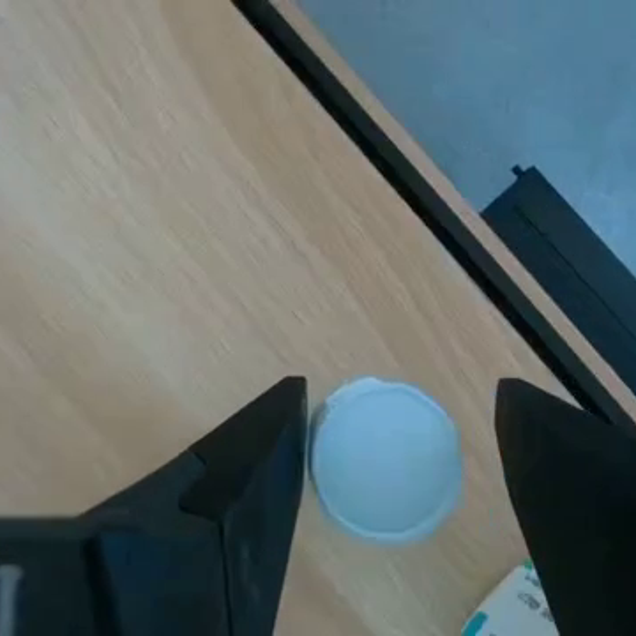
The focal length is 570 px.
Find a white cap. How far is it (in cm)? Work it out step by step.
Position in the image: (386, 454)
Edge pixels: (385, 380), (385, 543)
Size in pixels = 543 - 380 = 163 px
Real size ≈ 2.7 cm
Distance from the camera = focal length × real size / size in pixels = 570 × 2.7 / 163 = 9.4 cm
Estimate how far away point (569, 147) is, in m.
1.16
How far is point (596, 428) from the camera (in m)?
0.08
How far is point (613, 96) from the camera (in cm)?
119.8
